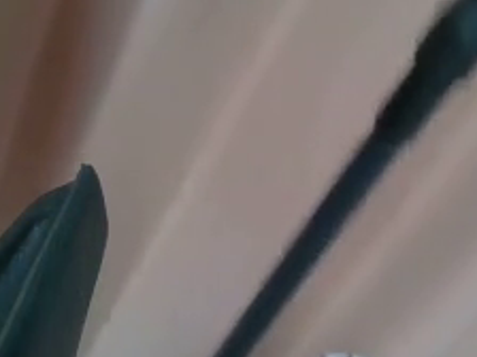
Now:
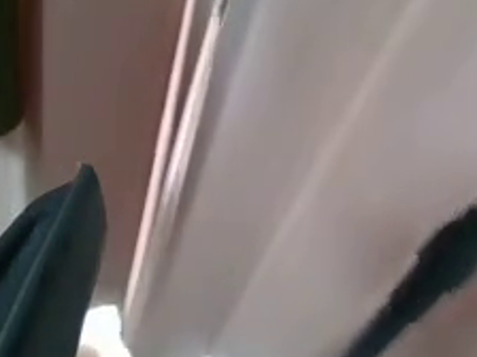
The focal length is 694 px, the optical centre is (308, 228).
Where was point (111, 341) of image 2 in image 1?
out of view
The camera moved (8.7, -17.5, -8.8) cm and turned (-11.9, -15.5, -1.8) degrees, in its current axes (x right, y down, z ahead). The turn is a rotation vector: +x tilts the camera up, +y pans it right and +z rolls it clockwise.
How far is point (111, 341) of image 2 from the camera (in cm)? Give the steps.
In image 1: out of view, so can't triangulate
Depth by eye ≈ 104.3 cm
